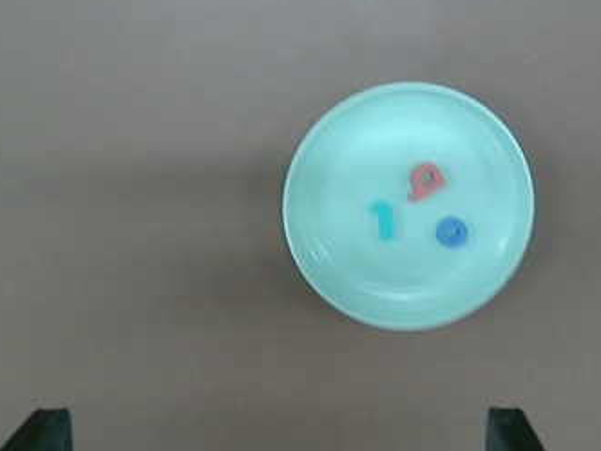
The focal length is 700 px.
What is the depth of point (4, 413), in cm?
59.9
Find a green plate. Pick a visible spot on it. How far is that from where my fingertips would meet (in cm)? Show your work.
Where the fingertips would meet: at (282, 423), depth ≈ 16.4 cm
Green plate: at (406, 185), depth ≈ 56.9 cm
Ahead = object depth − fingertip depth = 56.9 − 16.4 = 40.5 cm
Right of the fingertips ≈ 7.5 cm
Down from the fingertips ≈ -4.0 cm
Straight-line distance = √(ahead² + right² + down²) = √(40.5² + 7.5² + (-4.0)²) = 41.4 cm
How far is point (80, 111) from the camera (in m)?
0.560
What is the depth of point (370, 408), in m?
0.605
